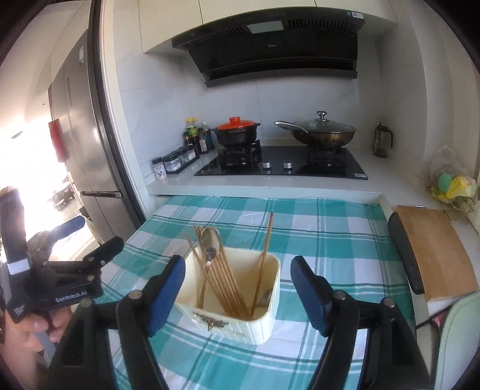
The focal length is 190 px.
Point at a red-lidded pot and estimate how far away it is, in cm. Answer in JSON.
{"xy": [237, 133], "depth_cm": 80.8}
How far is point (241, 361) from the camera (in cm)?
23.7
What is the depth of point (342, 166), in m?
0.69
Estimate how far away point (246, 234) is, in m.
0.53
